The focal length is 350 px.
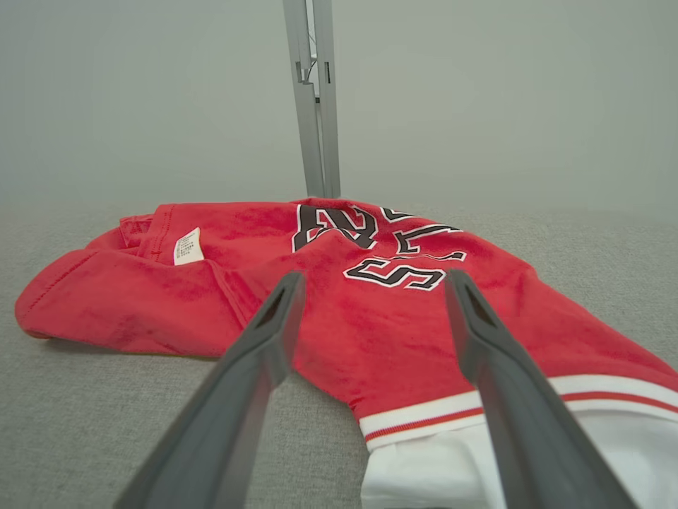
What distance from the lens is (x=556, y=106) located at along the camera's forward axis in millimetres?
609

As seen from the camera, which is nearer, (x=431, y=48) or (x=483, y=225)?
(x=483, y=225)

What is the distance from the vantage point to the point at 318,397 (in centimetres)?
21.7

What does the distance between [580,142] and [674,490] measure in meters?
0.684

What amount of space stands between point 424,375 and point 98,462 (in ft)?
0.615

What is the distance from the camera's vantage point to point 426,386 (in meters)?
0.184

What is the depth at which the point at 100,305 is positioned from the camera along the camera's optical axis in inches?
10.00

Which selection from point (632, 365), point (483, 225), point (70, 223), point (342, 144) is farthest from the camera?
point (342, 144)

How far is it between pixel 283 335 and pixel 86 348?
24.6cm

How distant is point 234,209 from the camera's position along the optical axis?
336 millimetres

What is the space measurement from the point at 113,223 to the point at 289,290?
16.36 inches

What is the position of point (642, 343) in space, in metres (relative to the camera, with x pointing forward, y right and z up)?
(0.236, 0.221, -0.065)

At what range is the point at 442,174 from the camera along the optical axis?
0.706 m

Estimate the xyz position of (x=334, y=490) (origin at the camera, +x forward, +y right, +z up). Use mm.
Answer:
(178, -2, -121)

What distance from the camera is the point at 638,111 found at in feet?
1.944

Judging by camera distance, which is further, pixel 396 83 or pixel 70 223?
pixel 396 83

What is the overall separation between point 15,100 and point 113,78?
9.75 inches

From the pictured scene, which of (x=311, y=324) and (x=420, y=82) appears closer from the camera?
(x=311, y=324)

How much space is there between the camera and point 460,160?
68.6 centimetres

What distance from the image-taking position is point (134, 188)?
825 millimetres

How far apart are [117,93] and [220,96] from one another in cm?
21.5

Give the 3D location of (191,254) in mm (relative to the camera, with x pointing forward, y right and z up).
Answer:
(296, -122, 0)

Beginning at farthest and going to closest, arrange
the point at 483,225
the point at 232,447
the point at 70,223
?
1. the point at 70,223
2. the point at 483,225
3. the point at 232,447
